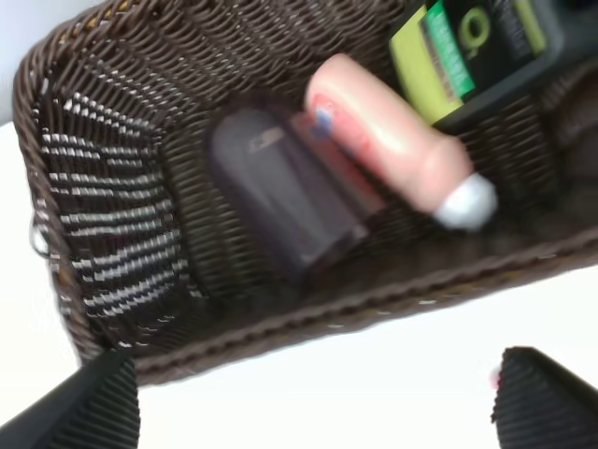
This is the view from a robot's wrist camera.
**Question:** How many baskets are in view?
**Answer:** There is one basket.

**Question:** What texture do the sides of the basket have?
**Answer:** woven, wicker-like

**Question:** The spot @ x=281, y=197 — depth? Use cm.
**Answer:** 31 centimeters

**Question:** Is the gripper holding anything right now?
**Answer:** No, the gripper is open and not holding anything.

